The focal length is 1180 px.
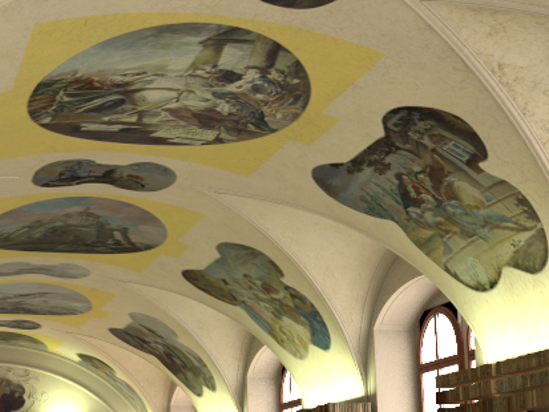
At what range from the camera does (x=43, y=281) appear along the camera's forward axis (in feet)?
93.1

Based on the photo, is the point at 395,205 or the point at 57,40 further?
the point at 395,205

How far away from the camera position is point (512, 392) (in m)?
16.7

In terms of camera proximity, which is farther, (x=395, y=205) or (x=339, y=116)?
(x=395, y=205)

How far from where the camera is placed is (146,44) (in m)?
14.6

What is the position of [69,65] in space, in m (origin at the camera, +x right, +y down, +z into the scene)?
(-2.56, -1.75, 14.79)

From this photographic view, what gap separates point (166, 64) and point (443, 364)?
928 cm

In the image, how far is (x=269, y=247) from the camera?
869 inches

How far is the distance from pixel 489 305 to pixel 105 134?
6.36 meters

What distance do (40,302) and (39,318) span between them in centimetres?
237

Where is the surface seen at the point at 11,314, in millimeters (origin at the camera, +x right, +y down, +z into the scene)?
(-7441, 3045, 32778)

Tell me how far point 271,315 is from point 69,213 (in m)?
5.14

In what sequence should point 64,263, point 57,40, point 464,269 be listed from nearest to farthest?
1. point 57,40
2. point 464,269
3. point 64,263

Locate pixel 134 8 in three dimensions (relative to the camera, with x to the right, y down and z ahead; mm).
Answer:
(-1582, -2215, 13454)

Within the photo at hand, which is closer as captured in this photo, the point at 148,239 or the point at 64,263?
the point at 148,239

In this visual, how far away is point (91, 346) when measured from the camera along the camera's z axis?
3553 centimetres

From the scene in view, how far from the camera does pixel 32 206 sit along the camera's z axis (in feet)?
70.5

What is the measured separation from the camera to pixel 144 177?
65.9ft

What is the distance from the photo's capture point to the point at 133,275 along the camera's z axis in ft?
87.9

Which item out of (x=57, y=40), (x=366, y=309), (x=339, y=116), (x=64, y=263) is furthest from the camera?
(x=64, y=263)

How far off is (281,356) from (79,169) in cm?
834

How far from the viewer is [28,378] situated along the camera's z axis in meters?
37.9

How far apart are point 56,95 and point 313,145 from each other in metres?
3.94
